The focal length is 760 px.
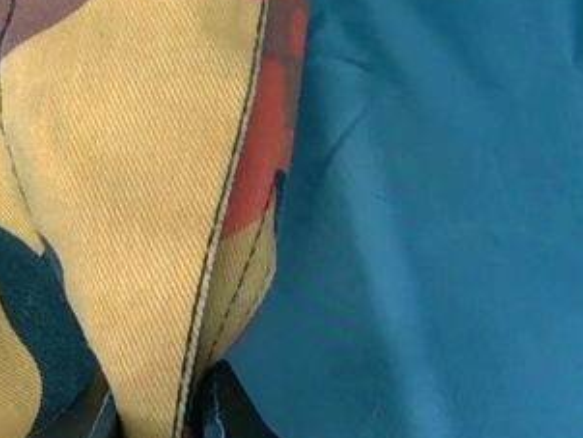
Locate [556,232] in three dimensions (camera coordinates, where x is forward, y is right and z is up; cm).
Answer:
(25.9, 8.6, -0.5)

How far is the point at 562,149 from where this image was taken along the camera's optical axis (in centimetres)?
26.6

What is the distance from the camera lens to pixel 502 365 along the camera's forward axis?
0.245 meters

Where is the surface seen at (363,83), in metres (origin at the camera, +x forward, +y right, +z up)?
(0.260, 0.023, 0.044)

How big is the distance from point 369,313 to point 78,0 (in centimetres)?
14.6

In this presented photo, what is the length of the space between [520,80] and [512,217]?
0.048 m

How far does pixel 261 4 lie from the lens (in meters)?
0.128

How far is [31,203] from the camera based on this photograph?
127mm

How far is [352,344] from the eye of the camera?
24.3 cm

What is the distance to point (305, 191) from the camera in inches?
9.93

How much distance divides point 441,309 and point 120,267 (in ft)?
0.499

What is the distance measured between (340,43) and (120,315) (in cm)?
17.0

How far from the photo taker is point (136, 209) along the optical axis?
0.387ft

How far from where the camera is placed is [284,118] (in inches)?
5.32

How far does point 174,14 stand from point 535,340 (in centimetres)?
17.2

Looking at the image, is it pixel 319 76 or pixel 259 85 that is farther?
pixel 319 76

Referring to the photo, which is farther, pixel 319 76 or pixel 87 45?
pixel 319 76

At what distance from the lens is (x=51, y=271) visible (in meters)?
0.140

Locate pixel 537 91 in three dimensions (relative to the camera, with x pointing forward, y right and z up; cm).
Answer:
(27.1, 8.2, 4.2)

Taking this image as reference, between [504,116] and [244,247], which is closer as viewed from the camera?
[244,247]
